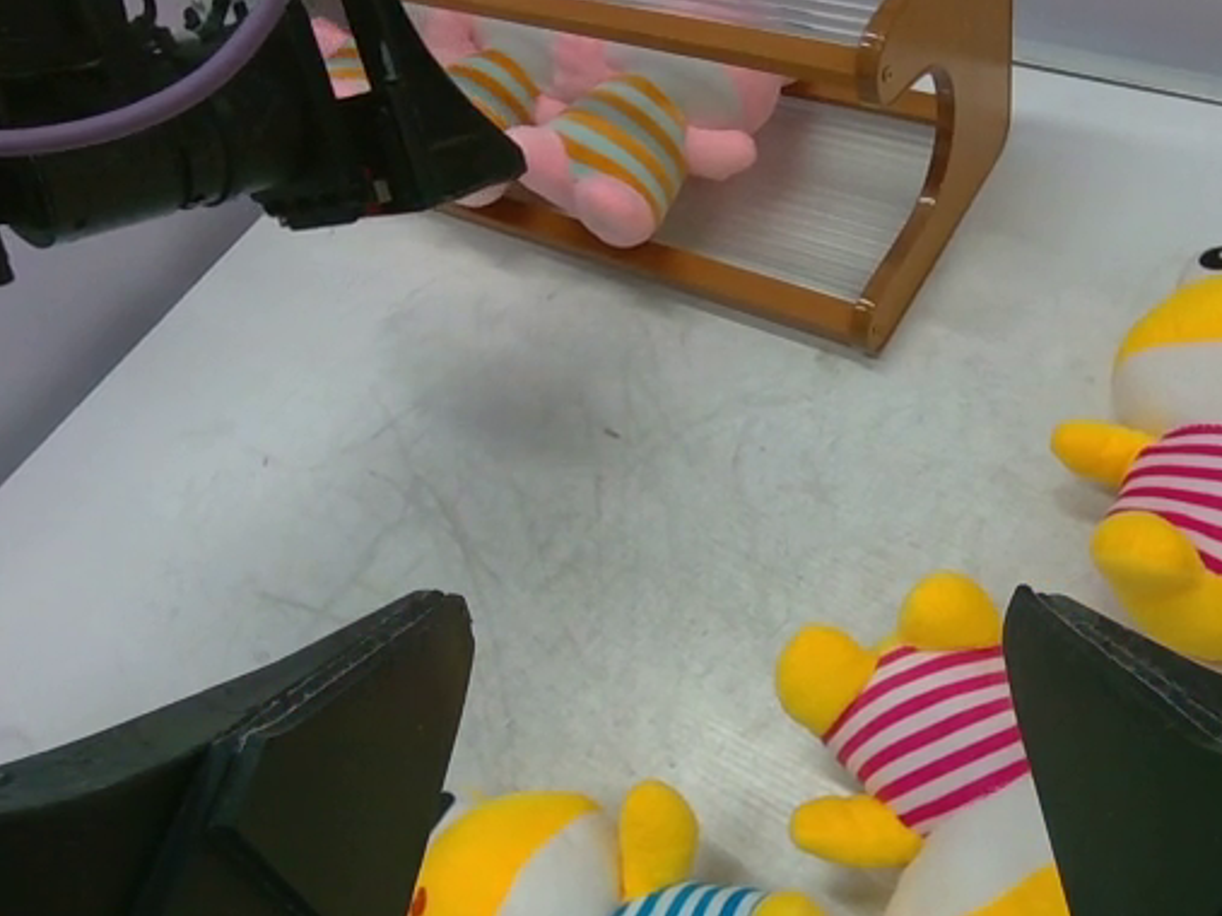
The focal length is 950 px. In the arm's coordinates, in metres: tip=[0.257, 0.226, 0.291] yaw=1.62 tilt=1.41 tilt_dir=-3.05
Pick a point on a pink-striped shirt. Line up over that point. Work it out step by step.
Pink-striped shirt: pixel (936, 736)
Spot straight below the gripper: (892, 848)
Offset right in the picture: about 0.021 m
Offset up in the picture: about 0.036 m
Picture right, in the arm's axes = (cos(yaw), sin(yaw)) = (cos(1.62), sin(1.62)) = (-0.049, 0.999)
Picture up, in the arm's axes = (-sin(yaw), cos(yaw)) = (-0.999, -0.049)
Move = offset right * picture right + offset up * picture up = 0.021 * (-0.049, 0.999) + 0.036 * (-0.999, -0.049) = (-0.037, 0.019) m
Target = tip + move = (0.257, 0.226) + (-0.037, 0.019) = (0.220, 0.245) m
Length of the move = sqrt((-0.037)^2 + 0.019^2) = 0.042 m
Lined up to begin with (within 0.02 m)? 0.042 >= 0.02, so no
